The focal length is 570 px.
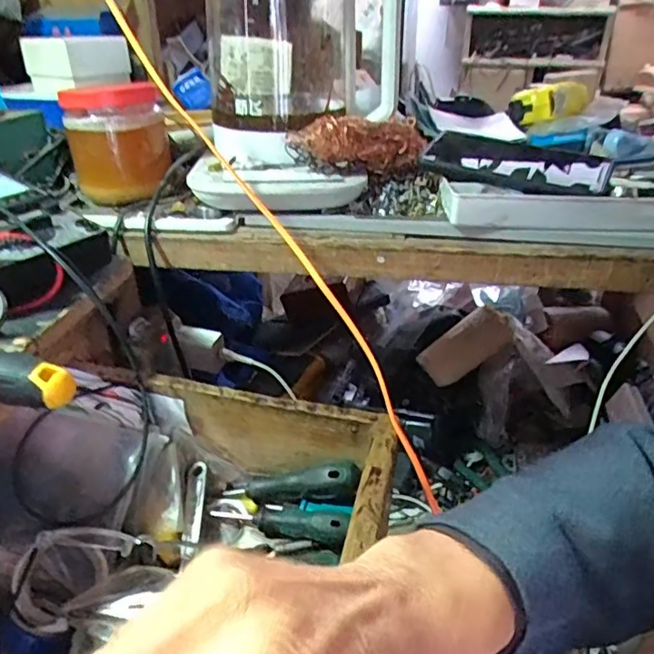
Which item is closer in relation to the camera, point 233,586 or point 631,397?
point 233,586

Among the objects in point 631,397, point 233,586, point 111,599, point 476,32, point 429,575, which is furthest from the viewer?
point 476,32

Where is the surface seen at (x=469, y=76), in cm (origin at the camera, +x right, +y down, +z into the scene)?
(57.7, -101.5, 232.1)

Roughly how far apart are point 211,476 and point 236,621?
1.120 feet

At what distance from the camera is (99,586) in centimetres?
39.2

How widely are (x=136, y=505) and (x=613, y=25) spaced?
246.1 cm

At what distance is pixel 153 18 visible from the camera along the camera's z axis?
37.16 inches

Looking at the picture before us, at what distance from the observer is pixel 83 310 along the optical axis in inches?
16.79

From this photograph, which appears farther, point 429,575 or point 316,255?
point 316,255

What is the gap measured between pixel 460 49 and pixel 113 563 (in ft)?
7.469

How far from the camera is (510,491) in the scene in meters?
0.284

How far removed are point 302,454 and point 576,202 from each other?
0.304 metres

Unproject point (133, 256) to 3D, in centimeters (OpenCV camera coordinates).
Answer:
(-18.0, -6.5, 53.1)

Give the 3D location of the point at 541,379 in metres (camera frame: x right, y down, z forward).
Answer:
(0.285, 0.069, 0.759)

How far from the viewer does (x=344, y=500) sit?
456mm

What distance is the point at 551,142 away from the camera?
1.951 ft

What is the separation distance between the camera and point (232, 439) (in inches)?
19.11

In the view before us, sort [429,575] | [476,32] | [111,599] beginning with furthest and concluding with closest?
[476,32]
[111,599]
[429,575]

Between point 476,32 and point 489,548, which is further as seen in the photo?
point 476,32

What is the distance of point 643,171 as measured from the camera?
54.8 centimetres

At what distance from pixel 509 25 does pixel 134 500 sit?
2.268 meters

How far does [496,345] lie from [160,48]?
0.735 m

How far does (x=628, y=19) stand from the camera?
7.316ft
